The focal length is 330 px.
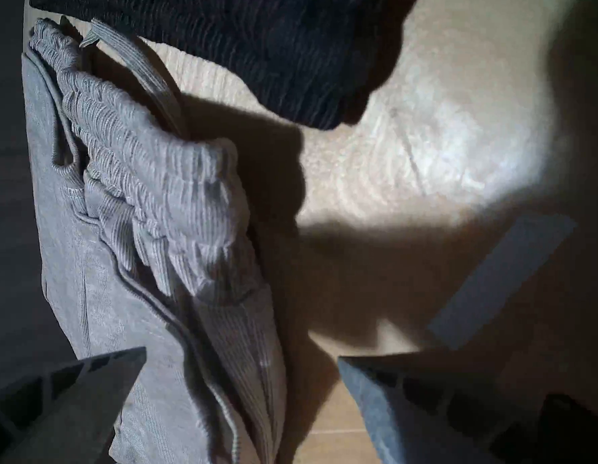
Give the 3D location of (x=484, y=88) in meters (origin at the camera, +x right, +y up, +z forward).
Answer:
(0.041, 0.032, 0.071)

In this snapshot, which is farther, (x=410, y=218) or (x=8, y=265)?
(x=8, y=265)

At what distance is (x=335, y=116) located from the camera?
8.5 cm

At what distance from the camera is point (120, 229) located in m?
0.135

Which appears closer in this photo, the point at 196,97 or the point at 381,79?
the point at 381,79

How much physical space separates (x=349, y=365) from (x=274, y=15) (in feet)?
0.321

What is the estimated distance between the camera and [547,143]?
66 mm

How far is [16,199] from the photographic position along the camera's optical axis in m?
0.829

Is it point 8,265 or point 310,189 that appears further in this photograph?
point 8,265

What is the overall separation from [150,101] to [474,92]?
128mm

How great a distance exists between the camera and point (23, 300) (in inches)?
39.86

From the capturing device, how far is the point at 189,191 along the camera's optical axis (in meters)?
0.086

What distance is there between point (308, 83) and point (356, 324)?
2.88 inches

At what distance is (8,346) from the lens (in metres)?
1.054

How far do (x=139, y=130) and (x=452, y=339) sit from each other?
118mm

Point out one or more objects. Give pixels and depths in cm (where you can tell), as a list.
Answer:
- grey waistband (153, 219)
- black waistband (223, 1): 8.3 cm

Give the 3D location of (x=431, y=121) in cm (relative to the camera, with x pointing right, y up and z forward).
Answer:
(3.2, 2.7, 8.0)

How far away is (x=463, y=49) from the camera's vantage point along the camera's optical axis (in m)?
0.072
